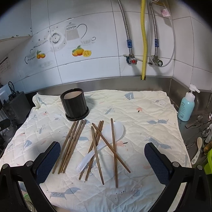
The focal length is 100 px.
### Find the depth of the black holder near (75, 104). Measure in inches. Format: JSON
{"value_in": 15.2}

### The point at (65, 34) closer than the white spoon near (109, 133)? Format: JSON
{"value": false}

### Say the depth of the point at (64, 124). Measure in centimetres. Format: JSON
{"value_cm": 41.1}

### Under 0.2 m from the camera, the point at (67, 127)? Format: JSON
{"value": false}

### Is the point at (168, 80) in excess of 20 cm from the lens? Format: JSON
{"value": true}

